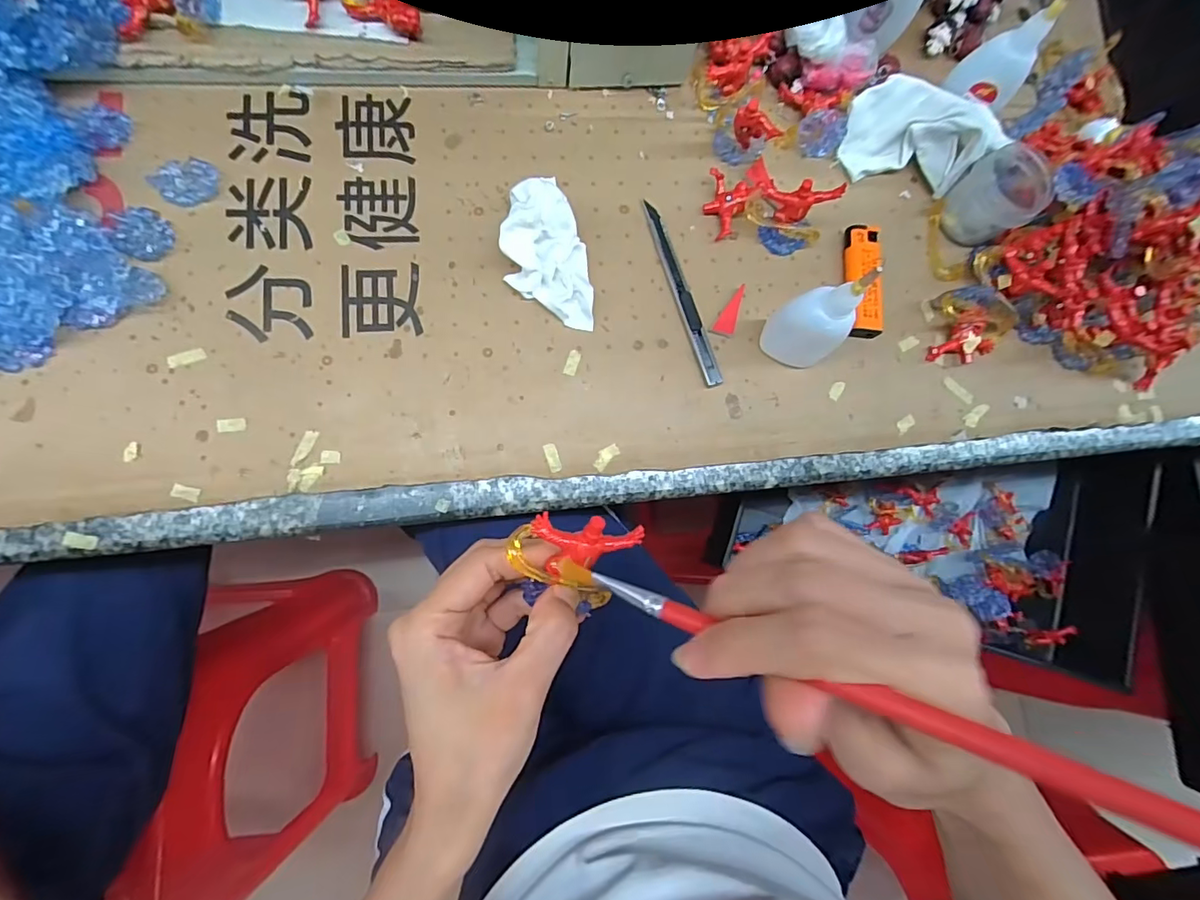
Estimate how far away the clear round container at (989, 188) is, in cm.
37.3
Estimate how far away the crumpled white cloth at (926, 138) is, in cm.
37.4
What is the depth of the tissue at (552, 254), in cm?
33.6
